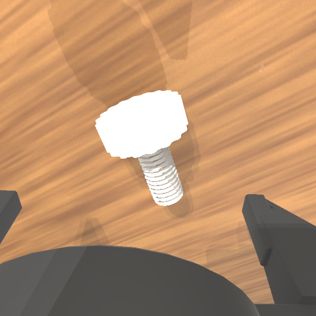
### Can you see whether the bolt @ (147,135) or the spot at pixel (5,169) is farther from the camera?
The spot at pixel (5,169) is the farther one.

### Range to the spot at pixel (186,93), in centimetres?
Looks like 13.5 centimetres.

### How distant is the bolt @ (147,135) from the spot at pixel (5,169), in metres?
I get 0.104 metres.

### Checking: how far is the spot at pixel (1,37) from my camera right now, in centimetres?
I'd say 12.6 centimetres.

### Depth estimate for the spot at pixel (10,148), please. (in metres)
Around 0.155 metres.

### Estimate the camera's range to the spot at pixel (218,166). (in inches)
Around 6.1 inches.

